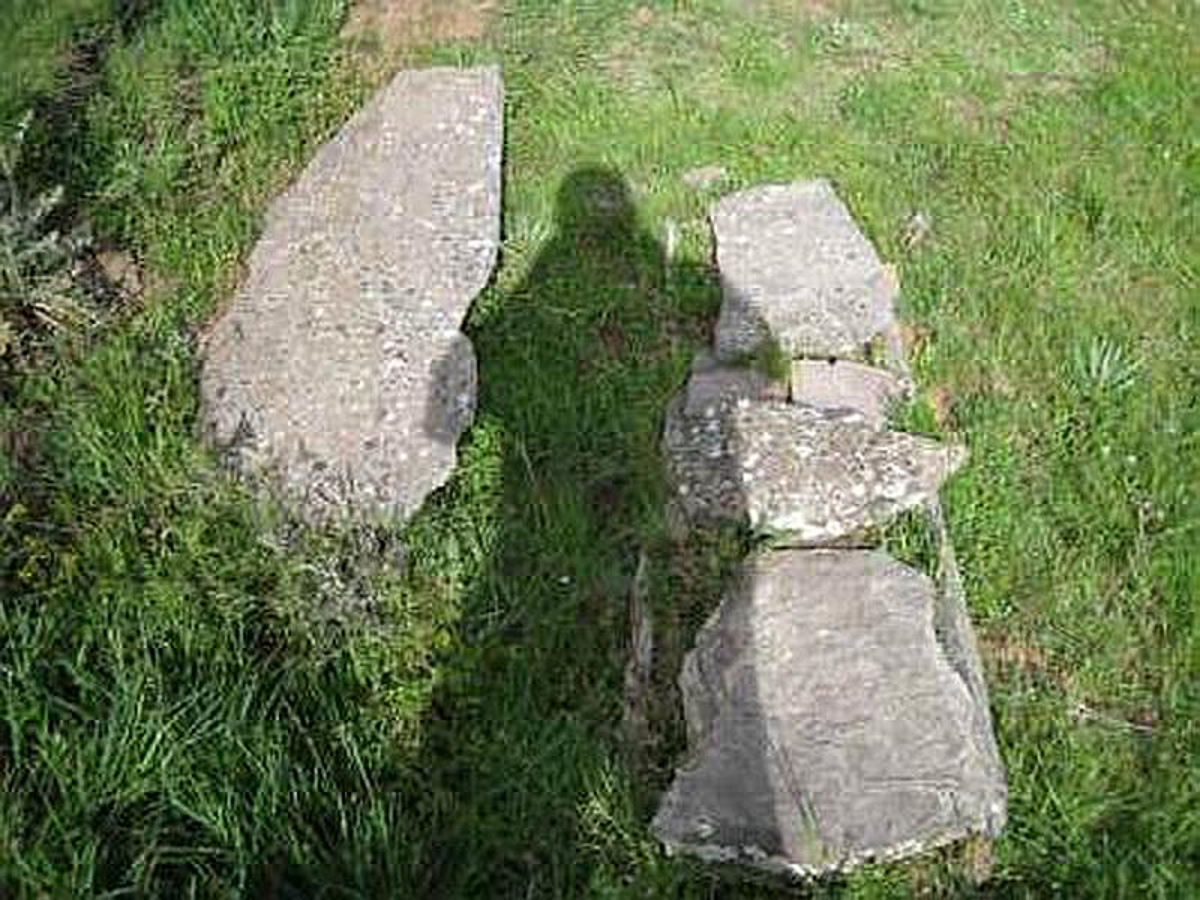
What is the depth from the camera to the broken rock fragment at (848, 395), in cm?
412.1
